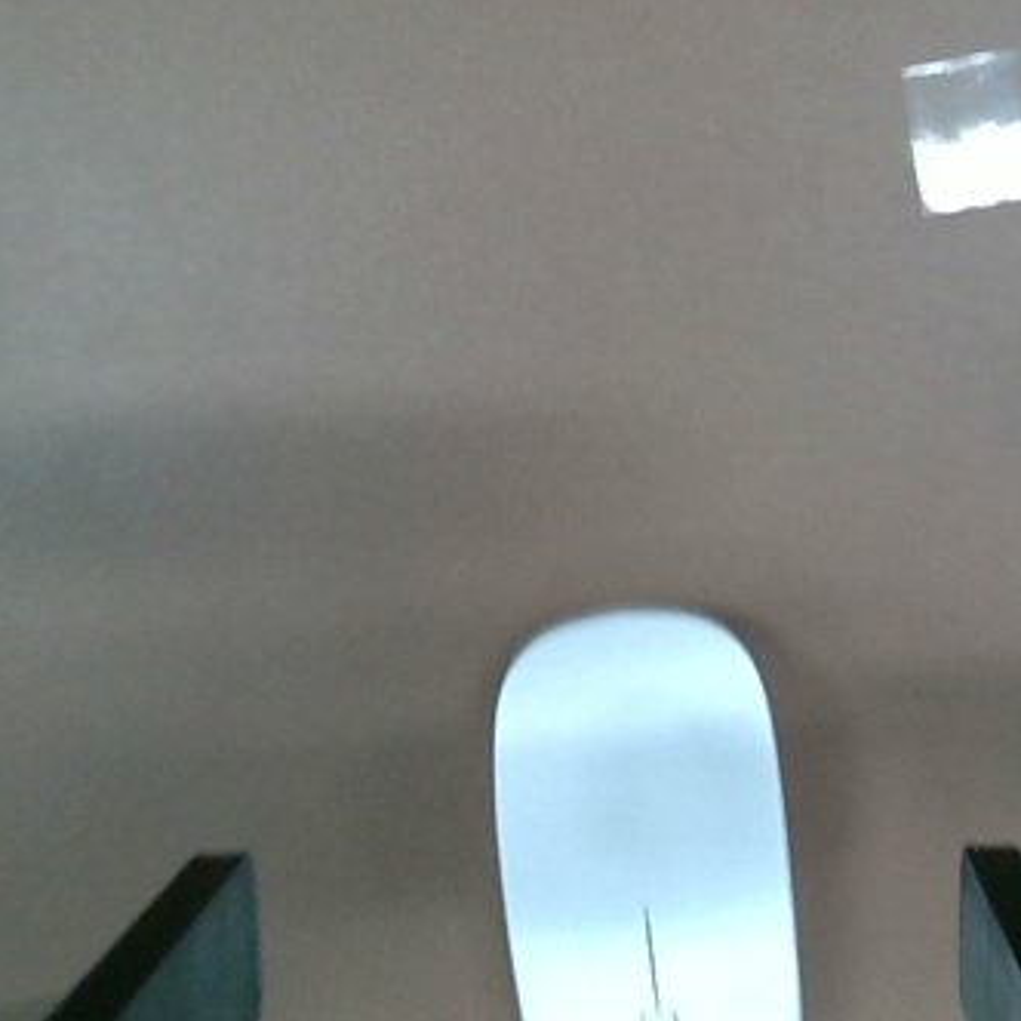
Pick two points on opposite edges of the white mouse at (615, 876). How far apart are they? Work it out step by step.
Real size: about 6.1 cm
Edges: (502, 887), (787, 861)
Size in the image = sqrt((787 - 502)^2 + (887 - 861)^2) = 286 px
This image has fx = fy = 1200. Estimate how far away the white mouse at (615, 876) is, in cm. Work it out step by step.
Depth = focal length * real size / size in the image = 1200 * 6.1 / 286 = 25.6 cm
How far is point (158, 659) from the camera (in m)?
0.255
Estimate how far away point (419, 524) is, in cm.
25.0
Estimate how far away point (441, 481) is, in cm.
24.9
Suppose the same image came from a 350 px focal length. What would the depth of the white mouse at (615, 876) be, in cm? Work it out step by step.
Depth = focal length * real size / size in the image = 350 * 6.1 / 286 = 7.5 cm
